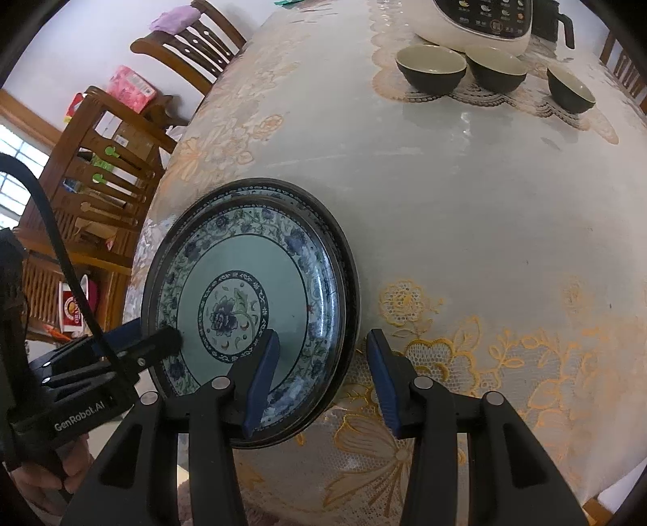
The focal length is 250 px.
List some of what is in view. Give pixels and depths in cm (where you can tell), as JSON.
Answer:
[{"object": "lace tablecloth", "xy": [464, 202]}, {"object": "wooden shelf", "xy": [96, 170]}, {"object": "top plate", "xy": [251, 259], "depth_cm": 15.0}, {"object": "white rice cooker", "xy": [481, 15]}]

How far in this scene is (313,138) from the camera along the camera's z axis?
0.181 m

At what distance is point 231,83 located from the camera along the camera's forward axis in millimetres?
269

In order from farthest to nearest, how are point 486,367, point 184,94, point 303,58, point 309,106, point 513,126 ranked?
point 184,94
point 303,58
point 309,106
point 513,126
point 486,367

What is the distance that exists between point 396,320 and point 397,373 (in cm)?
5.0

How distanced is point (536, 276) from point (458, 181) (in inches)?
3.04

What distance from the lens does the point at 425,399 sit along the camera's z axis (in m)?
0.066

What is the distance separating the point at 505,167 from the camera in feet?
0.417

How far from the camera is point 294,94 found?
0.685ft

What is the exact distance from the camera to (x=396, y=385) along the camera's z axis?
0.075 m

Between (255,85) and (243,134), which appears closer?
(243,134)

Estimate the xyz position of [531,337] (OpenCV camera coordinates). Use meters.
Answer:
(0.116, 0.037, 0.100)

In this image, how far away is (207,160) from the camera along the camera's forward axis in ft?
0.721

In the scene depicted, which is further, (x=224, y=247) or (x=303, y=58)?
(x=303, y=58)

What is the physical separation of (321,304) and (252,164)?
0.462ft

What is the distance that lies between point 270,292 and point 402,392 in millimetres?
93

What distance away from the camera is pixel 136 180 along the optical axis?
0.466 meters

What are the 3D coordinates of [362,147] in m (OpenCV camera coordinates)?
(0.028, -0.090, 0.164)
